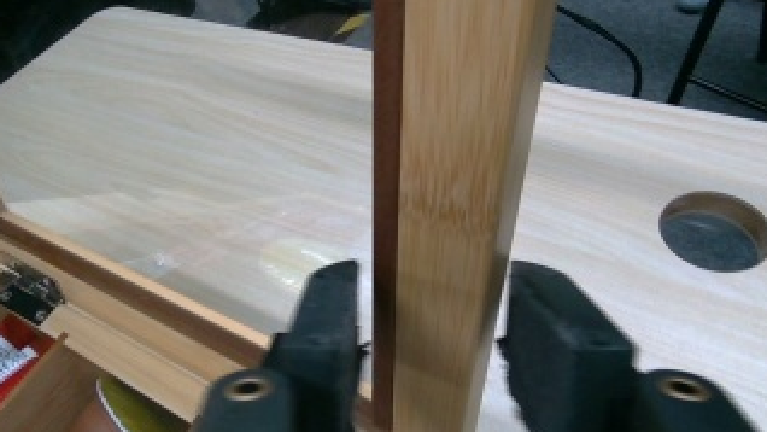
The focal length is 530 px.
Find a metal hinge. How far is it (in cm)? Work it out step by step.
Location: (27, 293)
Edge pixels: (16, 313), (39, 273)
Size in the image = sqrt((39 - 16)^2 + (313 - 273)^2) = 46 px
Actual size ≈ 1.8 cm
Depth = focal length * actual size / size in the image = 530 * 1.8 / 46 = 20.7 cm
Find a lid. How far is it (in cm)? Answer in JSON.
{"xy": [145, 141], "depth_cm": 37.0}
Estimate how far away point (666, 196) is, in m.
0.271
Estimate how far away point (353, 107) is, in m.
0.353
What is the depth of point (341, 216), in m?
0.300
